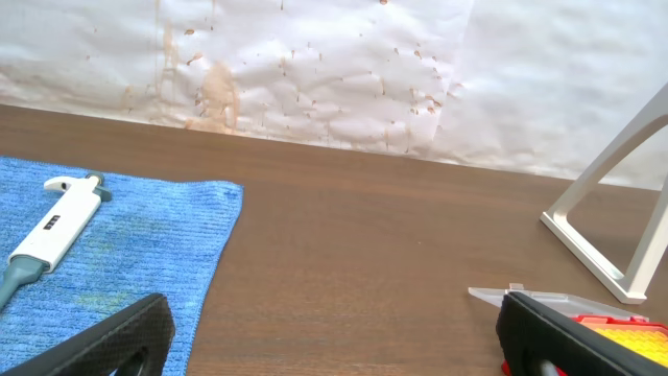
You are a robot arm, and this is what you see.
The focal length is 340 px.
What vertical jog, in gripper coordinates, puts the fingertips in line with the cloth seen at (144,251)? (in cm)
Go 12.7 cm down.
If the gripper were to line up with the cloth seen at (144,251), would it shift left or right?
Left, no doubt.
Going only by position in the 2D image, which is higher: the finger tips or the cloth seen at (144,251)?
In the 2D image, the cloth seen at (144,251) appears higher than the finger tips.
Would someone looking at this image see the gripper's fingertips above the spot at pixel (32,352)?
Yes.
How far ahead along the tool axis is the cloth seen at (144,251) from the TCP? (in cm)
It's 18.5 cm.
